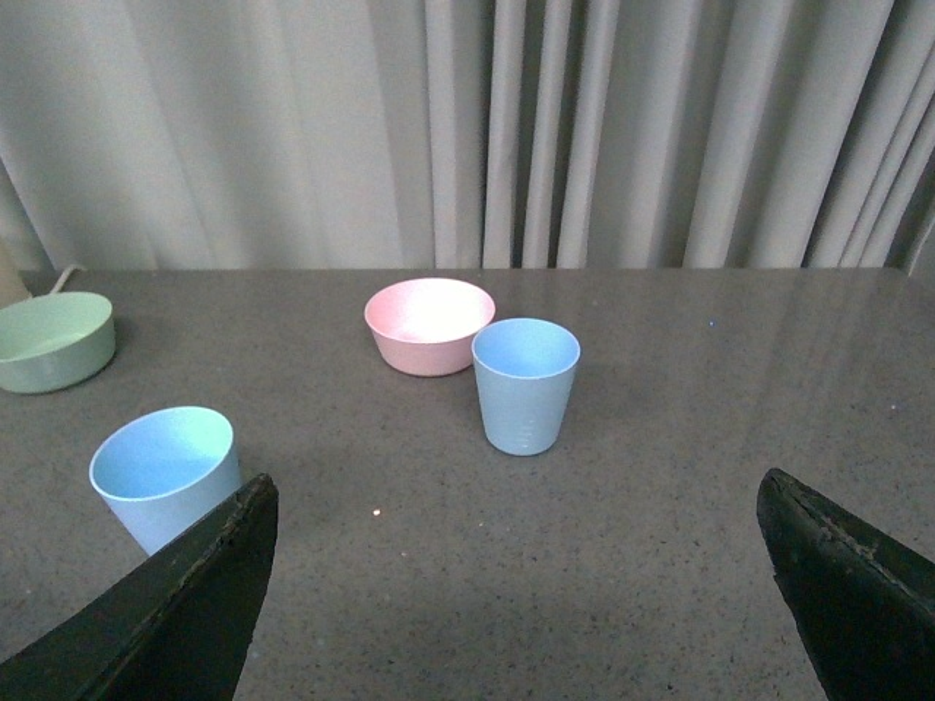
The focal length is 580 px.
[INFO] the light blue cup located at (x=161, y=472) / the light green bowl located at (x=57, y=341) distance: 0.30 m
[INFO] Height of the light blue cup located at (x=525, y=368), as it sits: 0.08 m
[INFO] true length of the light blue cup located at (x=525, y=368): 0.10 m
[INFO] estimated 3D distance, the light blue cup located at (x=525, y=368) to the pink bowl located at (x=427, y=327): 0.15 m
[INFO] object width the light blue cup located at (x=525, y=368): 0.06 m
